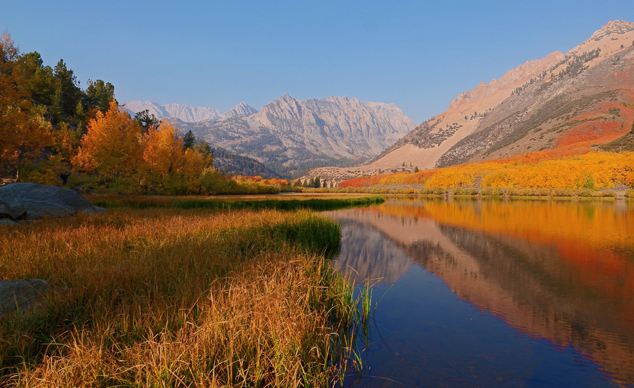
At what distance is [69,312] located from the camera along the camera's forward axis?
341 inches

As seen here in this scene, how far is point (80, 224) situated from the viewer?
18.9 meters

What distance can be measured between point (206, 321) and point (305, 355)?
193 centimetres

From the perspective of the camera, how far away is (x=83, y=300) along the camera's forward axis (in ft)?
30.4

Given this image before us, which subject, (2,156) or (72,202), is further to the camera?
(2,156)

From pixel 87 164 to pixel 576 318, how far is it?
2498 inches

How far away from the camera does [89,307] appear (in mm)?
8637

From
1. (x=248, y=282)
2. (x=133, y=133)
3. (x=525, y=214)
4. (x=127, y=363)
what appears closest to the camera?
(x=127, y=363)

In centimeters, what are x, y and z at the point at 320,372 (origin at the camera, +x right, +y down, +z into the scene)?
(23, 333, 712)

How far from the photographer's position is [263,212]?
2812 cm

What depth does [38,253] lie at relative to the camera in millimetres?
12471

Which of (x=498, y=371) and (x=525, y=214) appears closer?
(x=498, y=371)

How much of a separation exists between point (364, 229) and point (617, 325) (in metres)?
27.1

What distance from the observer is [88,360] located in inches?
239

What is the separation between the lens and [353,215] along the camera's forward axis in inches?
2022

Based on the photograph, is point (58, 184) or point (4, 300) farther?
point (58, 184)

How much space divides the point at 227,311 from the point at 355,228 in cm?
2958

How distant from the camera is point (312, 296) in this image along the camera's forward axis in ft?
34.4

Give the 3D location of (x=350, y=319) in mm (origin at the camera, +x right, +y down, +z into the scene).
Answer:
(1146, 3515, 10495)

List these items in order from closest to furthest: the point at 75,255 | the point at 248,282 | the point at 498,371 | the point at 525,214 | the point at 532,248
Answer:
the point at 498,371, the point at 248,282, the point at 75,255, the point at 532,248, the point at 525,214

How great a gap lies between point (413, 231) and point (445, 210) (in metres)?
28.7

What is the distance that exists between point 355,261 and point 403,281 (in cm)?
479

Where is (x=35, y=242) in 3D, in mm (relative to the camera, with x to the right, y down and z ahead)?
(-8487, 1523, 14062)
